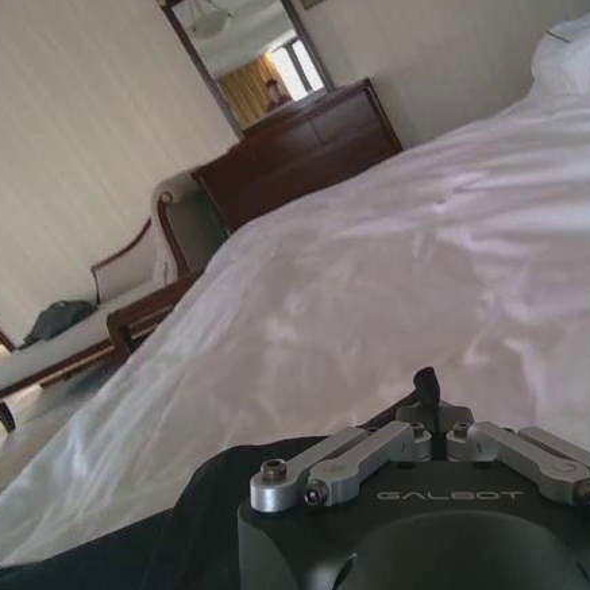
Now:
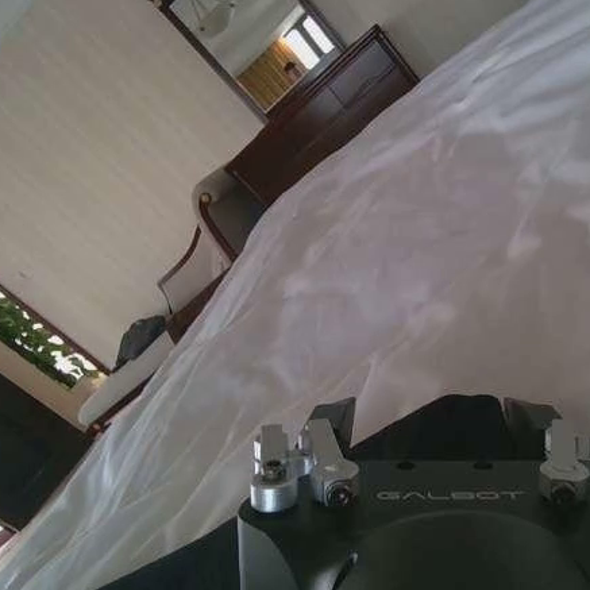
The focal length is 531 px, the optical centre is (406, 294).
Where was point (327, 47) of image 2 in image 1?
[314, 80]
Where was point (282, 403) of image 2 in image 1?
[270, 433]
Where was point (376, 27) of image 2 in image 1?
[366, 80]
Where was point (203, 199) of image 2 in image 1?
[163, 198]
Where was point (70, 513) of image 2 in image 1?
[40, 494]
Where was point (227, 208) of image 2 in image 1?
[183, 211]
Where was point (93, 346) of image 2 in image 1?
[2, 317]
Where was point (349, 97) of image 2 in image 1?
[327, 135]
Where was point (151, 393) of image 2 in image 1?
[117, 395]
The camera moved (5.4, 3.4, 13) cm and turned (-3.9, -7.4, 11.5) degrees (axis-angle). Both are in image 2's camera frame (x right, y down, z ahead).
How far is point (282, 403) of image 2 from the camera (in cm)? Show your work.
In image 1: (270, 433)
Lens distortion: small
Without the rotation = (270, 433) rotated by (3.9, 7.4, -11.5) degrees = (368, 409)
Parallax in x = 368 − 282 = 86 px
Pixels from centre = 368 − 406 = -38 px
Depth = (focal length × move right − pixels from centre × move ahead) / parallax = (531 × 5.4 − (-38) × 13) / 86 = (2867.4 − (-494)) / 86 = 3361.4 / 86 = 39.1 cm
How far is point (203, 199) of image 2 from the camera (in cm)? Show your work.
In image 1: (163, 198)
Lens distortion: small
Without the rotation = (163, 198) rotated by (3.9, 7.4, -11.5) degrees = (222, 208)
Parallax in x = 222 − 203 = 19 px
Pixels from centre = 222 − 406 = -184 px
Depth = (focal length × move right − pixels from centre × move ahead) / parallax = (531 × 5.4 − (-184) × 13) / 19 = (2867.4 − (-2392)) / 19 = 5259.4 / 19 = 276.8 cm
